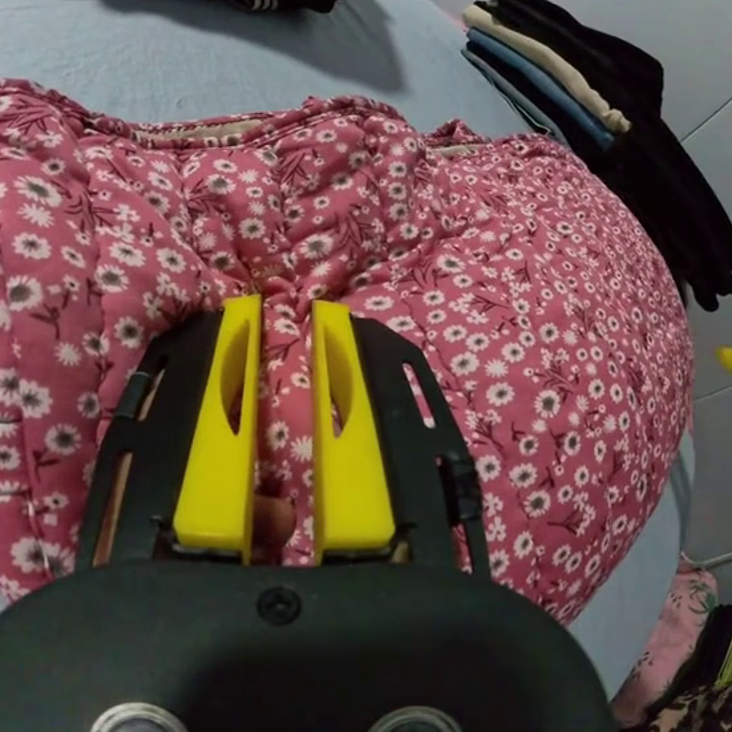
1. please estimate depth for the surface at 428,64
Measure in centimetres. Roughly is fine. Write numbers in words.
forty-seven centimetres
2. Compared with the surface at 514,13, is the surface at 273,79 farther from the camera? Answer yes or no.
no
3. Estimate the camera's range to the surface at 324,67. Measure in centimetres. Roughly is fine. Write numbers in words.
thirty-three centimetres
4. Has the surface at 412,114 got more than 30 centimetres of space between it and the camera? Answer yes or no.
yes
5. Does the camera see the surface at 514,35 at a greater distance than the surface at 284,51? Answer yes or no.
yes
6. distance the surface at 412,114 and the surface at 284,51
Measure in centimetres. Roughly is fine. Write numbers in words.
sixteen centimetres
